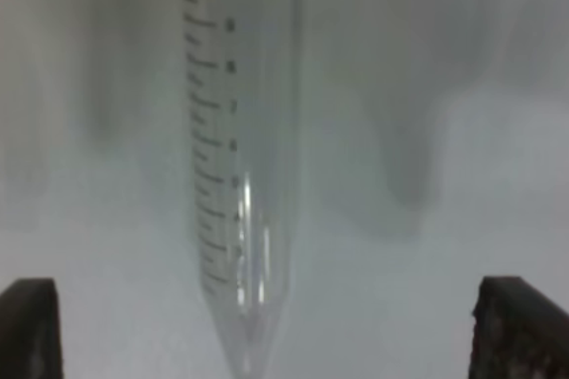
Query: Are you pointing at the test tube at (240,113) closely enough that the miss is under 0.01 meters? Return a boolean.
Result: false
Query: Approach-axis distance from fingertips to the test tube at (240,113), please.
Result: approx. 4.0 centimeters
